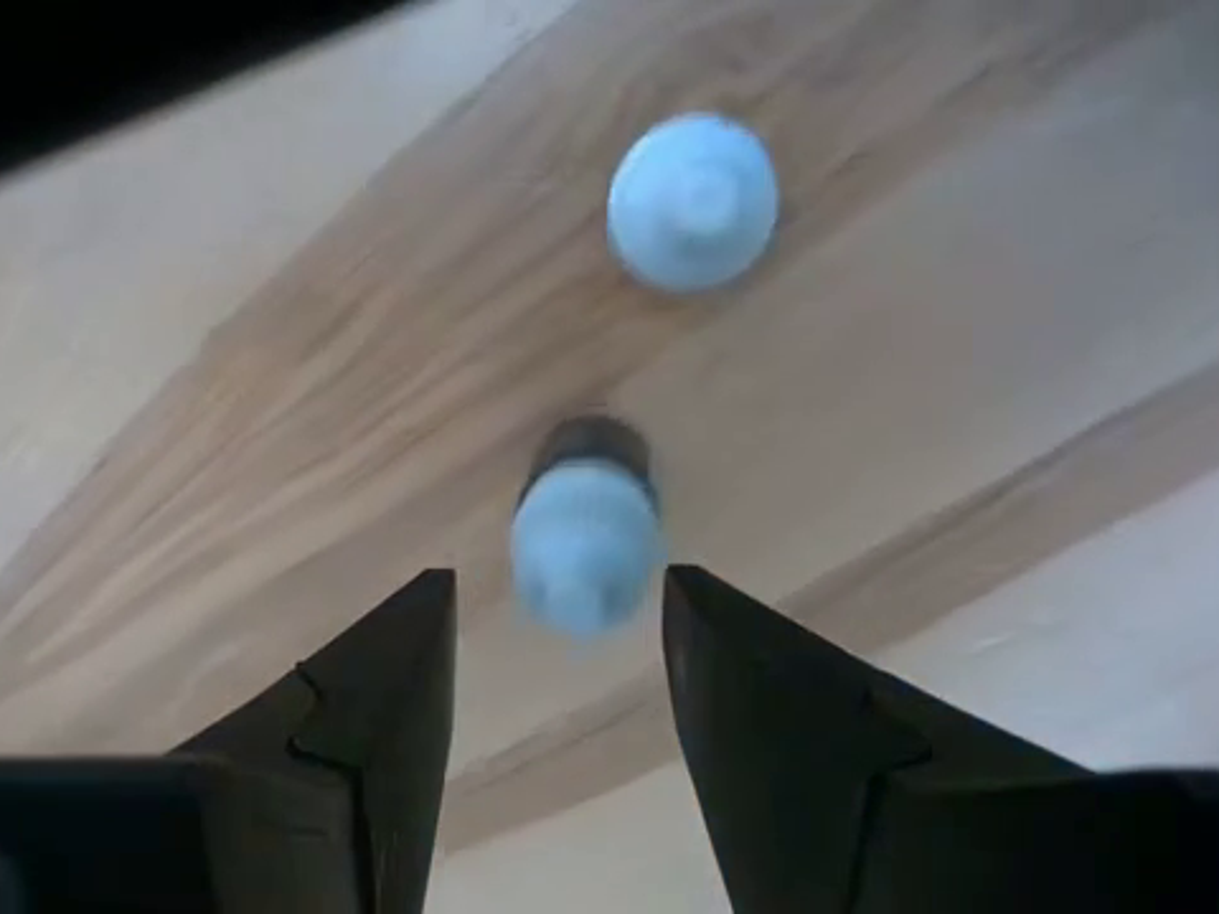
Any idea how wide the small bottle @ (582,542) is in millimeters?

21 millimeters

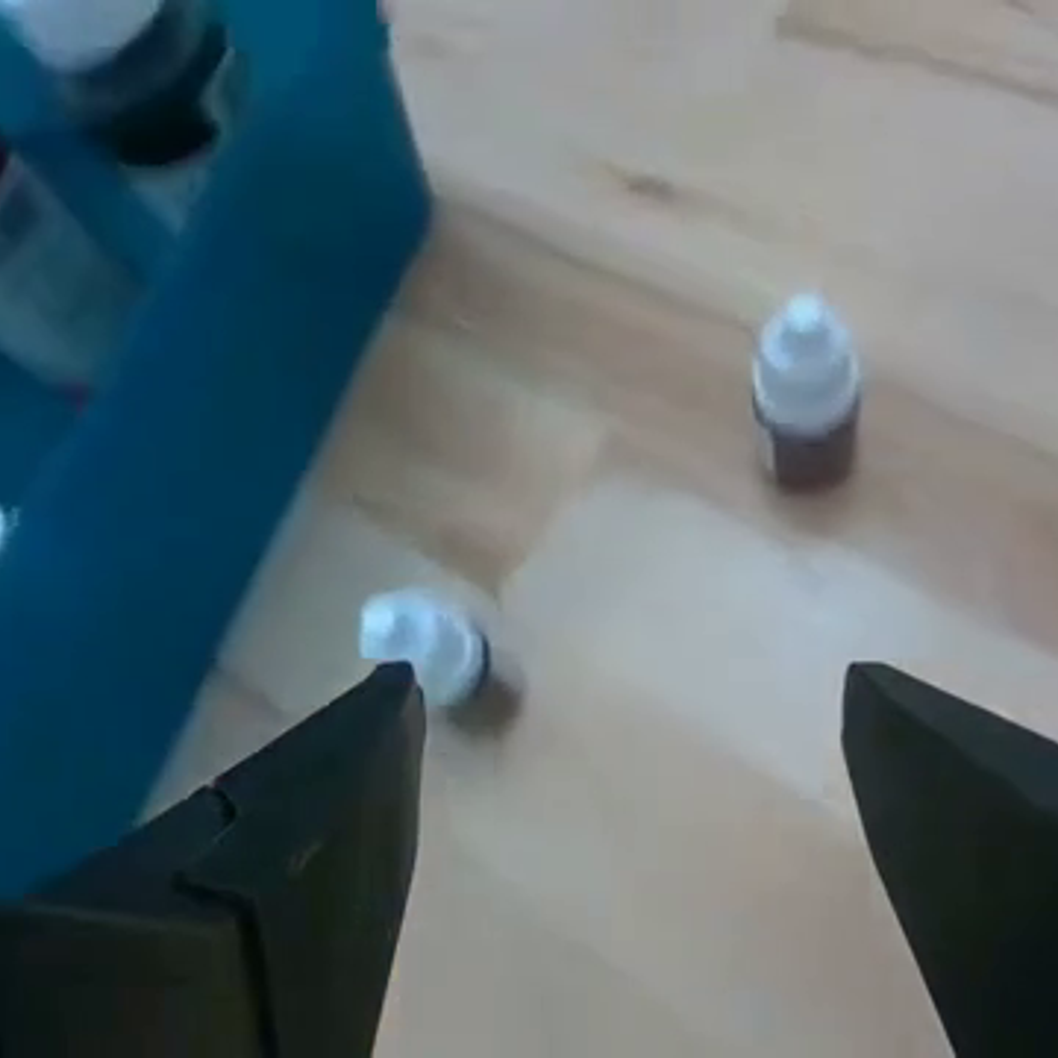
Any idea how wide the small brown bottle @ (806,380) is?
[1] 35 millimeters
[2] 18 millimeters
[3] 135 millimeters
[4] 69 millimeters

[2] 18 millimeters

